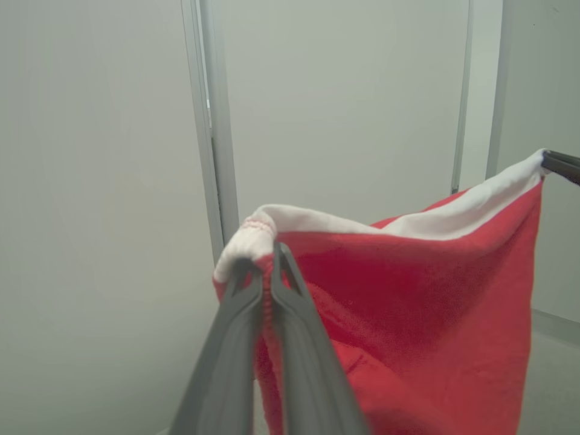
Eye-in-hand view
Prompt: Which is closer to the camera if you compare the spot at pixel (110, 165) and the spot at pixel (156, 283)?
Response: The spot at pixel (110, 165) is closer.

Prompt: Determine the additional camera distance of the spot at pixel (278, 73) over the spot at pixel (575, 378).
Response: About 16.5 centimetres.

Prompt: Give me the depth of the spot at pixel (154, 367).
Response: Estimated at 59.6 centimetres.

Prompt: Less than 66 centimetres between the lens and the spot at pixel (132, 155)? (Y/N)
Response: Y

Prompt: So how far away from us is the spot at pixel (174, 115) in this picture?
Response: It's roughly 55.3 centimetres from the lens.

Prompt: What's the 3D distance the spot at pixel (110, 165) to the spot at pixel (156, 283)?
Response: About 24.0 centimetres.

